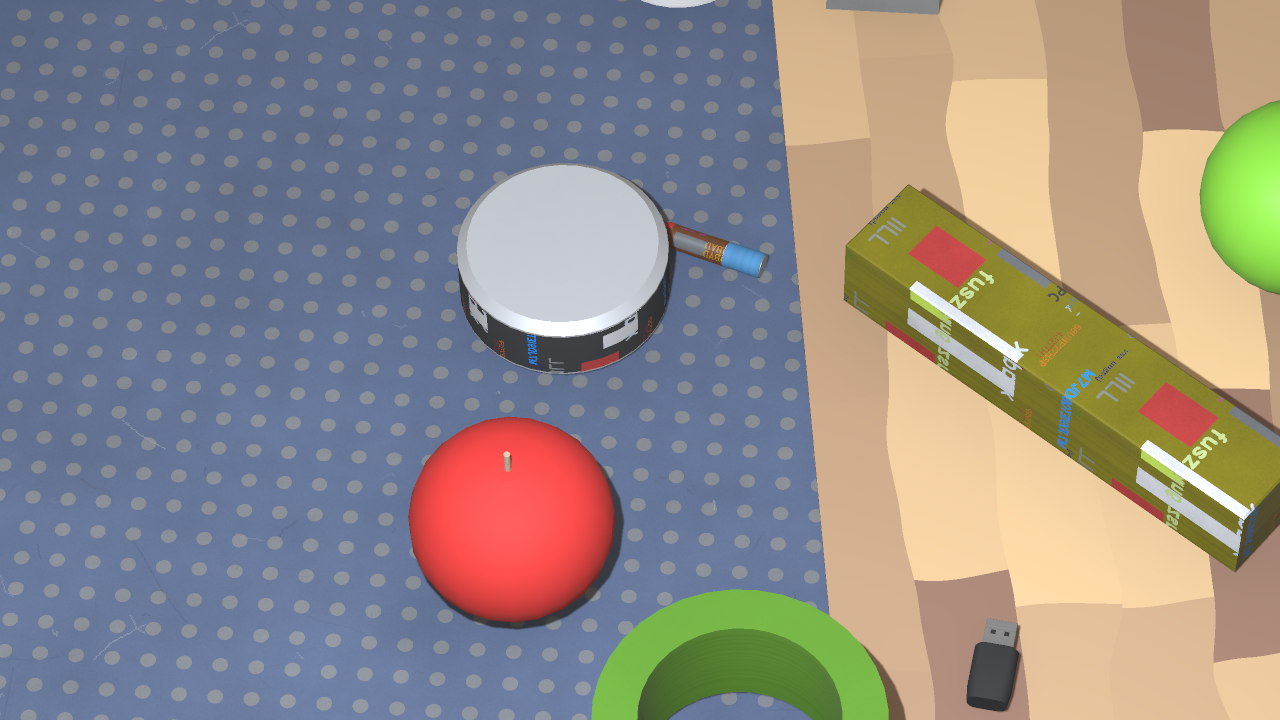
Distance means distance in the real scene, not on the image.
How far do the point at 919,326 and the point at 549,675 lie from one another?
20.8 cm

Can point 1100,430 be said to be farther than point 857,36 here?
No

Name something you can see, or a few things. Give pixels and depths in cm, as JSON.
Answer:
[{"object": "USB stick", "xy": [993, 667], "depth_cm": 172.7}, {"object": "can", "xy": [563, 268], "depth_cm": 180.5}]

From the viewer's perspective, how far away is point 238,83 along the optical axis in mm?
1903

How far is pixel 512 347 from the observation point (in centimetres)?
180.7

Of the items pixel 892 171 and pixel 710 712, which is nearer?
pixel 710 712

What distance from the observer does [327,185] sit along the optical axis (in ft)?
6.145

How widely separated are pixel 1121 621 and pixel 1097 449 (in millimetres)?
70

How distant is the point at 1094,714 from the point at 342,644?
0.953 ft

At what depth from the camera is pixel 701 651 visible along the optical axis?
1703 millimetres

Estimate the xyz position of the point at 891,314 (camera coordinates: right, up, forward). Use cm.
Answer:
(10.1, 1.8, 181.2)

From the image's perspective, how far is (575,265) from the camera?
180.6 cm

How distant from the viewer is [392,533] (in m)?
1.779

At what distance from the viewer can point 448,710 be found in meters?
1.734

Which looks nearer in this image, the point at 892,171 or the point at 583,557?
the point at 583,557

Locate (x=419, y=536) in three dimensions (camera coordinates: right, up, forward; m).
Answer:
(-0.084, -0.067, 1.721)

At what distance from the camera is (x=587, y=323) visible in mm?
1791

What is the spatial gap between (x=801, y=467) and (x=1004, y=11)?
24.3 cm
